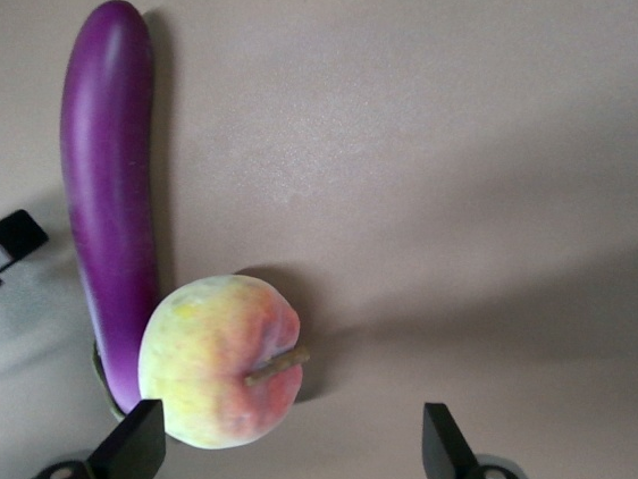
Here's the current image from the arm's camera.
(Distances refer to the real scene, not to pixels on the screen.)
What's the straight distance from point column 592, row 345 over to point column 36, row 388? Answer in a sentence.
=> Going straight from point column 592, row 345 to point column 36, row 388 covers 34.6 centimetres.
how far apart point column 179, row 48 and point column 192, row 377
Answer in a sentence.
=> From point column 179, row 48 to point column 192, row 377 it is 16.5 centimetres.
quick q: point column 36, row 388 under 40 centimetres from the cam? Answer yes or no.
=> yes
